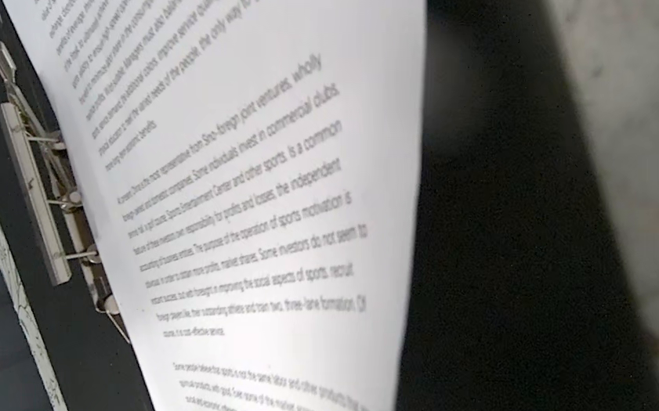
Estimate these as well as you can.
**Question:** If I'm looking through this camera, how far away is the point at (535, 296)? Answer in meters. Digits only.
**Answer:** 0.08

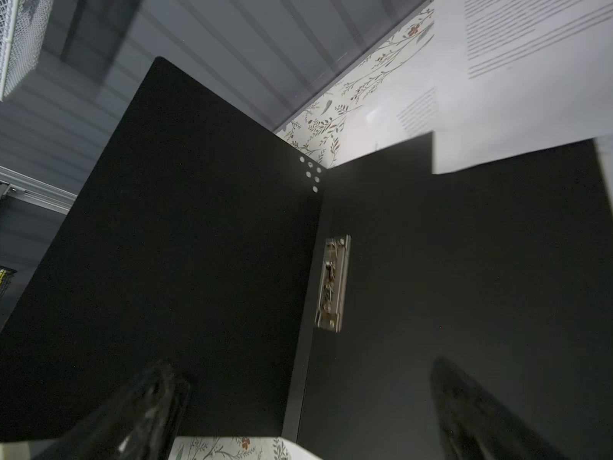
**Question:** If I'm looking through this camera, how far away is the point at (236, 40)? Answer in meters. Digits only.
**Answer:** 0.42

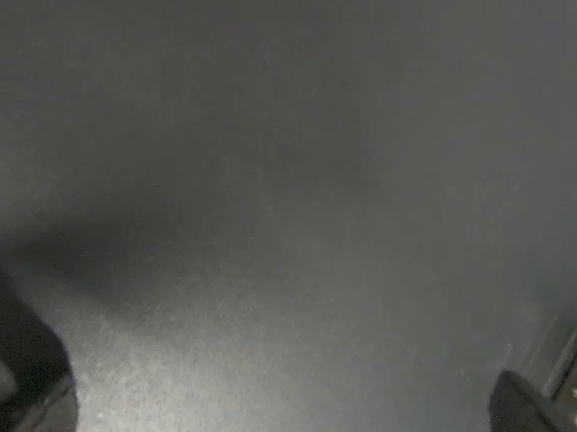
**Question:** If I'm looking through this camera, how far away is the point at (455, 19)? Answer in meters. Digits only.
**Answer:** 0.14

